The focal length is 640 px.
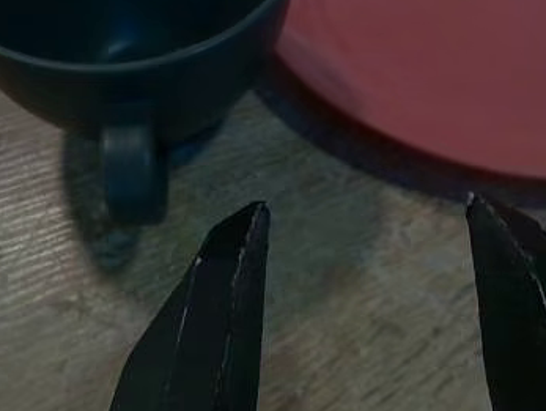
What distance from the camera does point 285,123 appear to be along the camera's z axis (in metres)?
0.21

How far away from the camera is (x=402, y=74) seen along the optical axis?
0.711 feet

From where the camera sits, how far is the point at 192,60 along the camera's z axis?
0.14 m

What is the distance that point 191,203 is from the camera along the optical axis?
19.6 cm

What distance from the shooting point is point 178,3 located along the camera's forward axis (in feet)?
0.70

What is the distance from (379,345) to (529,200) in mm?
71

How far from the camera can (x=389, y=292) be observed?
18.2 centimetres

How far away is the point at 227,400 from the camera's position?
7.3cm

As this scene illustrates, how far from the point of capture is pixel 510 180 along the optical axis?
20.5 cm

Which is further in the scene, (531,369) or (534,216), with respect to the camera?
(534,216)

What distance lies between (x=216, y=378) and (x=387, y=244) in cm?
12.6

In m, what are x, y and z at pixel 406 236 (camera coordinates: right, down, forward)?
(0.040, 0.009, 0.192)

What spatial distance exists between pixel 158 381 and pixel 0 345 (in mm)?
117

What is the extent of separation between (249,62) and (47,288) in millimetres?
81

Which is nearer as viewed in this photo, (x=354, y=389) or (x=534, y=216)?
(x=354, y=389)

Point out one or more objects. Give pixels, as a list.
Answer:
- cup [115,0]

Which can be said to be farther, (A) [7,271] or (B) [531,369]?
(A) [7,271]

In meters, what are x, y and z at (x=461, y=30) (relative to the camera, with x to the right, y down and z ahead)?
(0.072, -0.066, 0.239)
